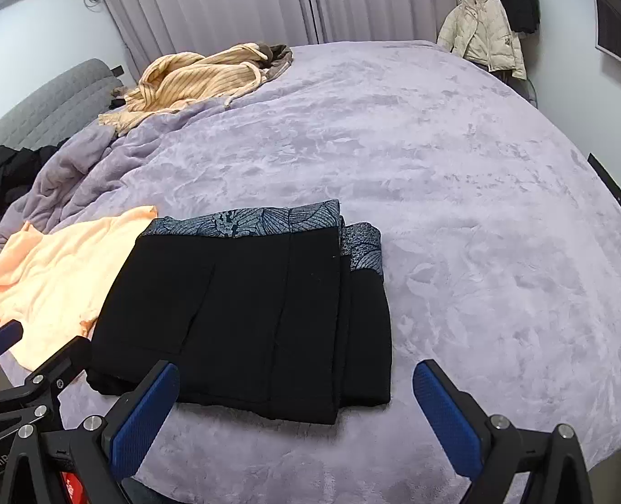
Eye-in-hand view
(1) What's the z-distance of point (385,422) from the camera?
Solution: About 0.18 m
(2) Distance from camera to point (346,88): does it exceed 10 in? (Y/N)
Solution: Y
